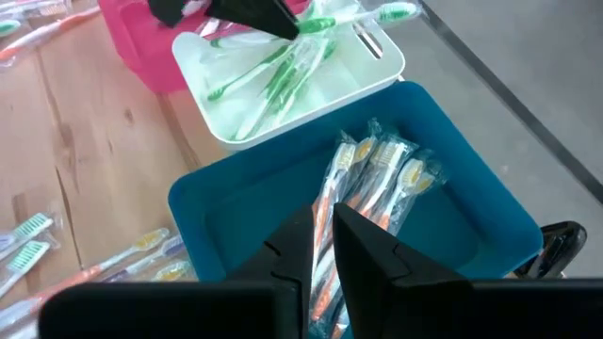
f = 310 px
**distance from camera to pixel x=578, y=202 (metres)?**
1.244 m

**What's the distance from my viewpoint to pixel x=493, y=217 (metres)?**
0.275 m

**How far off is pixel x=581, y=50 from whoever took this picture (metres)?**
1.617 m

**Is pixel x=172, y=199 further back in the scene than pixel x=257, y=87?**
no

